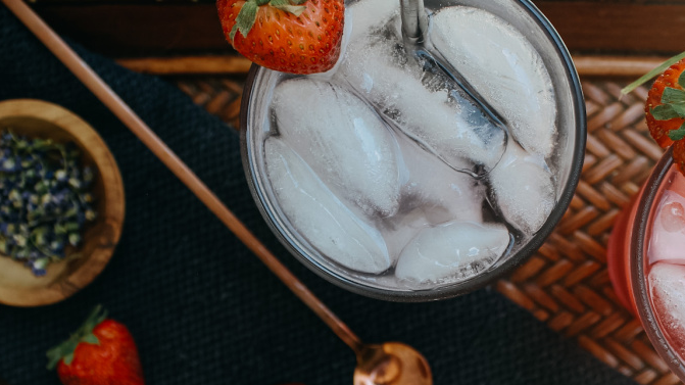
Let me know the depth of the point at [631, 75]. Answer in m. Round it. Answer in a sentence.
In this image, the depth of the point at [631, 75] is roughly 0.30m.
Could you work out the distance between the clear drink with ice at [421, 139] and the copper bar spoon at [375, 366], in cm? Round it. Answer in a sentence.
The clear drink with ice at [421, 139] and the copper bar spoon at [375, 366] sit about 8cm from each other.
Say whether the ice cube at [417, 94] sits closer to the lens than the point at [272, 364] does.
yes
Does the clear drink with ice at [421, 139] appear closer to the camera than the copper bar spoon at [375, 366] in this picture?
yes
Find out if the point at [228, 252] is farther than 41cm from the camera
no
